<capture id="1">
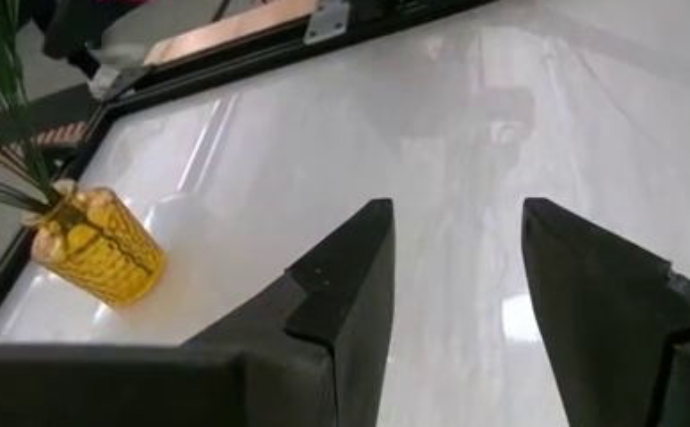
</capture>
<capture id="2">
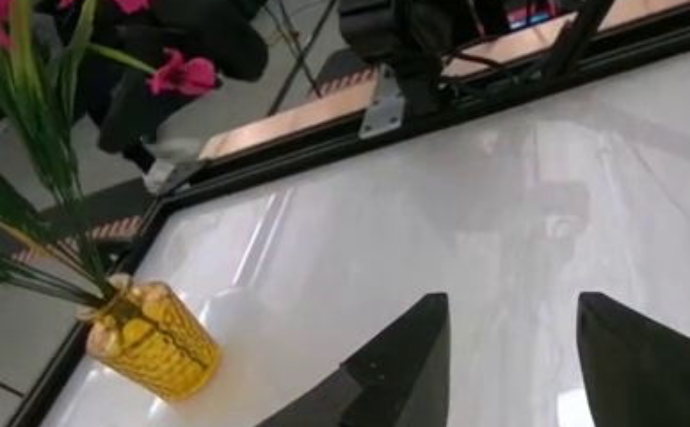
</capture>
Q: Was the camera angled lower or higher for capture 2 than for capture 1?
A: Higher.
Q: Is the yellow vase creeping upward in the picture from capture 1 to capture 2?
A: No.
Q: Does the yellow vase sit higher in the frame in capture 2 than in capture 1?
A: No.
